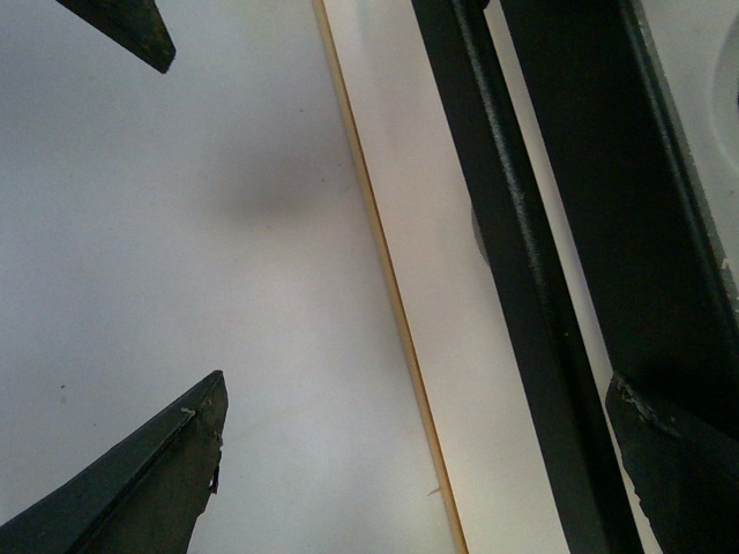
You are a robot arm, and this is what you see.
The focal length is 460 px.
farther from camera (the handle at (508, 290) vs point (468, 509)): point (468, 509)
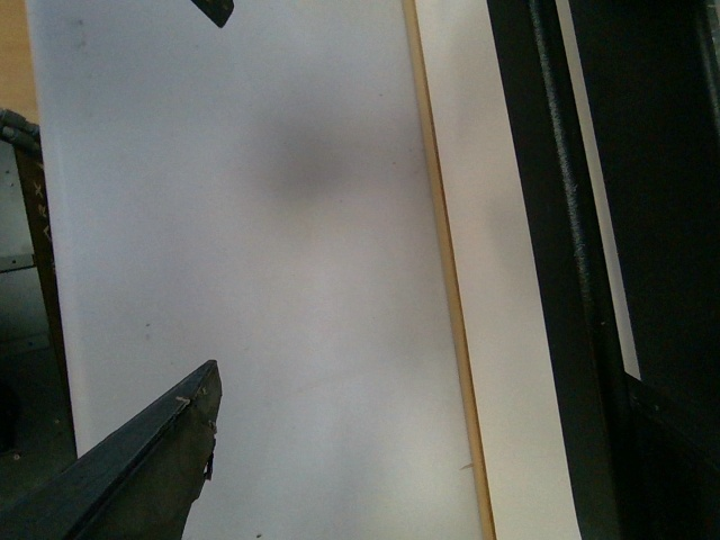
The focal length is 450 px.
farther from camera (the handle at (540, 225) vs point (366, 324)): point (366, 324)
